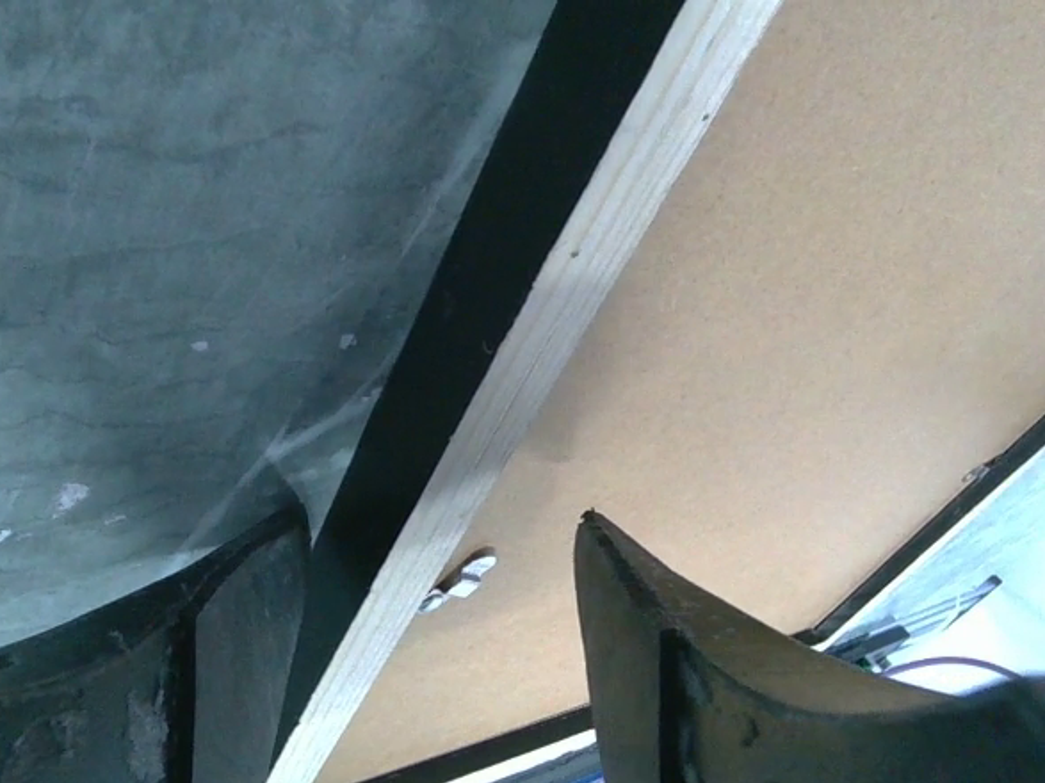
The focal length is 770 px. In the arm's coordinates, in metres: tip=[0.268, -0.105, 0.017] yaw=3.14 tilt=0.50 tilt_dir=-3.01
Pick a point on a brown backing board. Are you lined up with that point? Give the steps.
Brown backing board: at (942, 214)
Where the gripper would land: (434, 522)
Error right in the image ≈ 0.125 m
Error up in the image ≈ 0.032 m
Image right, in the arm's axes = (cos(yaw), sin(yaw)) = (cos(3.14), sin(3.14)) = (-1.000, 0.002)
Image up, in the arm's axes = (-sin(yaw), cos(yaw)) = (-0.002, -1.000)
Move = error right * image right + error up * image up = 0.125 * (-1.000, 0.002) + 0.032 * (-0.002, -1.000) = (-0.125, -0.032) m
Target = tip + move = (0.268, -0.105) + (-0.125, -0.032) = (0.143, -0.137) m
Distance to move = sqrt((-0.125)^2 + (-0.032)^2) = 0.129 m
Lined up (within 0.02 m)? 0.129 >= 0.02, so no
